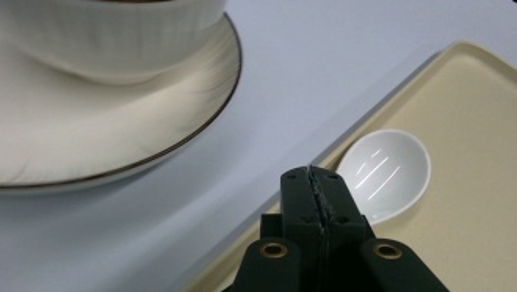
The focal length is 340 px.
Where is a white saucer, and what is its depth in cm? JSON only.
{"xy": [50, 131], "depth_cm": 15.7}
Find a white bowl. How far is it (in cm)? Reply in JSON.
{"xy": [112, 33], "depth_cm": 11.8}
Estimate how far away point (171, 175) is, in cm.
17.3
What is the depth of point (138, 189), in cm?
16.3
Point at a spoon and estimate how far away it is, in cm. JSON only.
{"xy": [383, 170], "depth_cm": 20.1}
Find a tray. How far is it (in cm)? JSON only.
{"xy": [506, 226], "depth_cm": 20.4}
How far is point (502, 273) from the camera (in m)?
0.184
